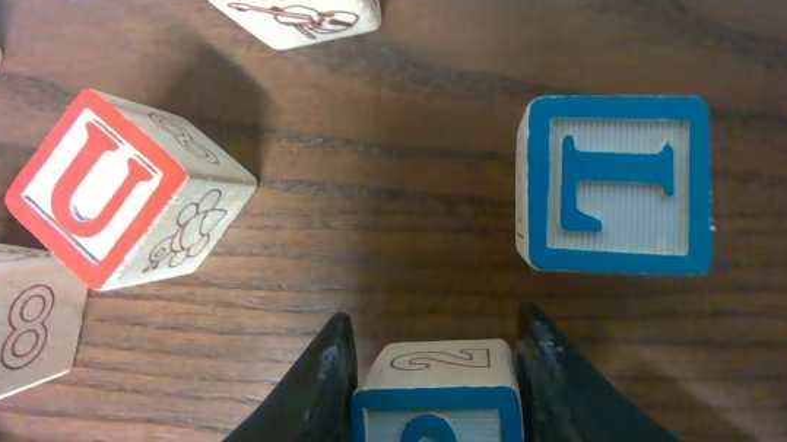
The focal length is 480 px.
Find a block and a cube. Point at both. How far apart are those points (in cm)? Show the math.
Block: at (130, 193), depth ~ 9.2 cm
Cube: at (435, 396), depth ~ 7.5 cm
Gap in the image plane ~ 6.7 cm
Depth gap = 9.2 - 7.5 = 1.7 cm
Total distance = sqrt(gap in the image plane**2 + depth gap**2) = sqrt(6.7**2 + 1.7**2) = 6.9 cm
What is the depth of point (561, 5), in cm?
11.5
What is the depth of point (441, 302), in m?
0.113
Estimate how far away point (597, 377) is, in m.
0.066
